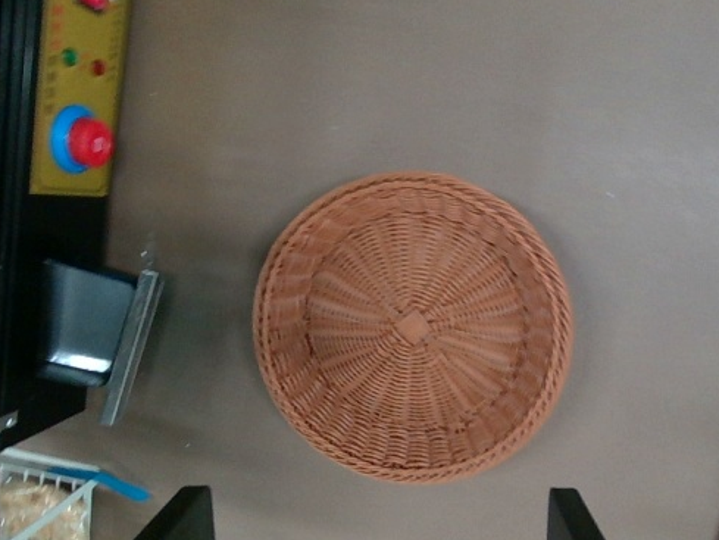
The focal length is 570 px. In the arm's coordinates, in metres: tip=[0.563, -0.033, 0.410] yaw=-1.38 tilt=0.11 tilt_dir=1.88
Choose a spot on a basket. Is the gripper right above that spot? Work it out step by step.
Basket: at (412, 327)
Spot straight below the gripper: (458, 294)
Error right in the image ≈ -0.045 m
Error up in the image ≈ -0.032 m
Image right, in the arm's axes = (cos(yaw), sin(yaw)) = (cos(-1.38), sin(-1.38)) = (0.190, -0.982)
Image up, in the arm's axes = (-sin(yaw), cos(yaw)) = (0.982, 0.190)
Move = error right · image right + error up · image up = -0.045 · (0.190, -0.982) + (-0.032) · (0.982, 0.190) = (-0.040, 0.038) m
Target = tip + move = (0.563, -0.033) + (-0.040, 0.038) = (0.523, 0.005) m
Length of the move = √((-0.040)² + 0.038²) = 0.055 m
Lined up (within 0.02 m)? 0.055 ≥ 0.02, so no
